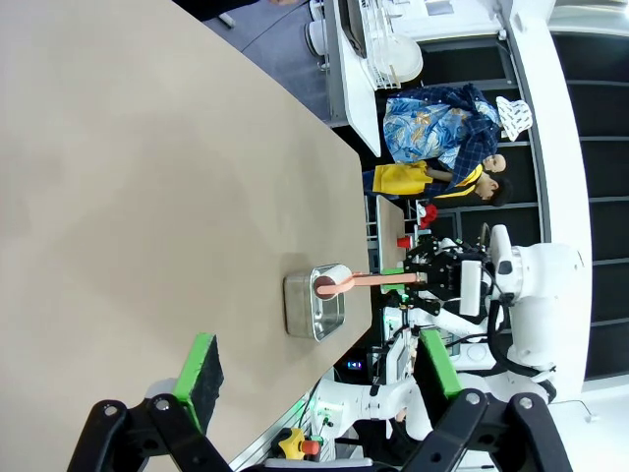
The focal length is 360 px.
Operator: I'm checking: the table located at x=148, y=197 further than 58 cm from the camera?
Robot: Nope.
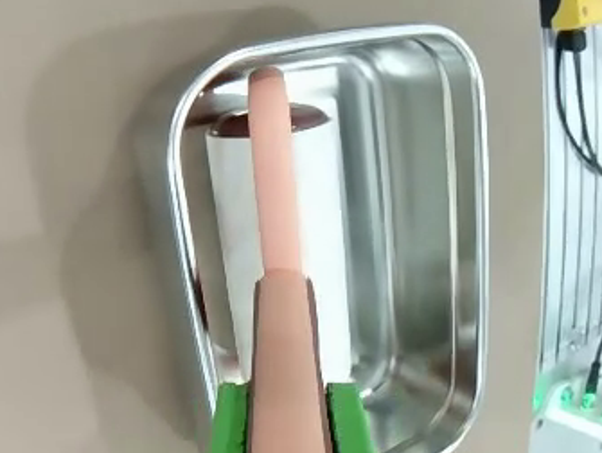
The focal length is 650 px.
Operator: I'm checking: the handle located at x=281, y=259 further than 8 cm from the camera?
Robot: Yep.
